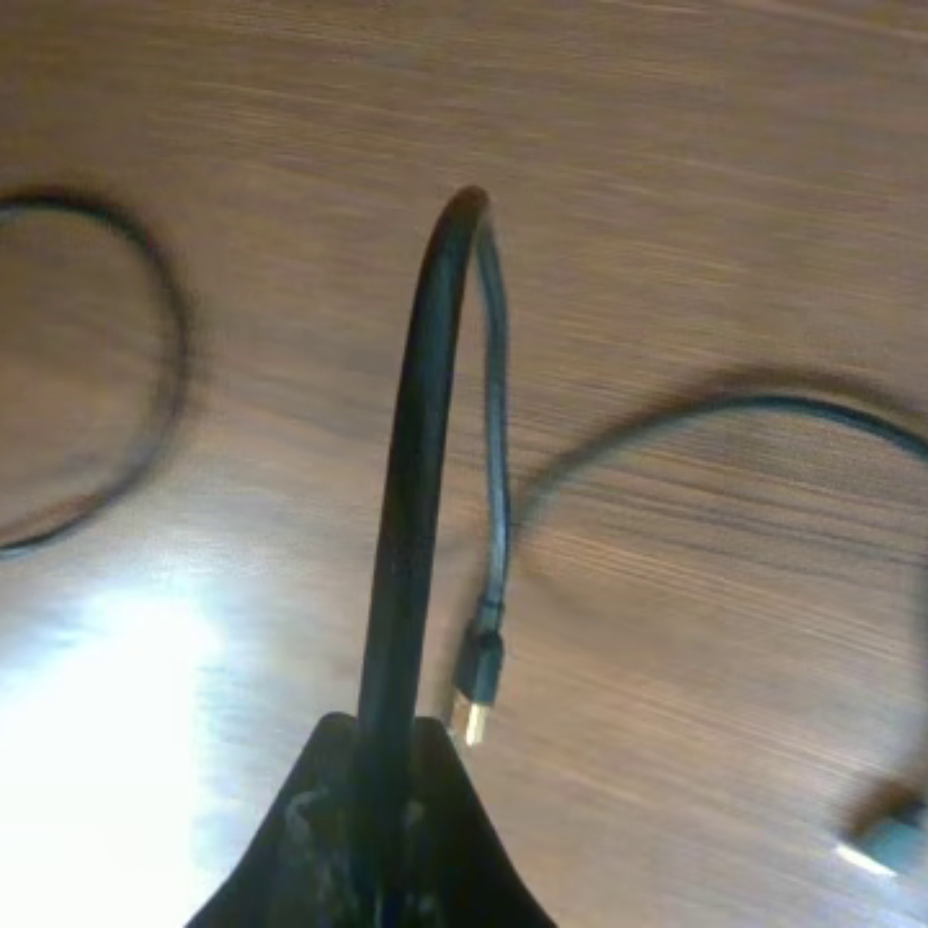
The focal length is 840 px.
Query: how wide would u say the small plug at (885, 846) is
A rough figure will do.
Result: 28 millimeters
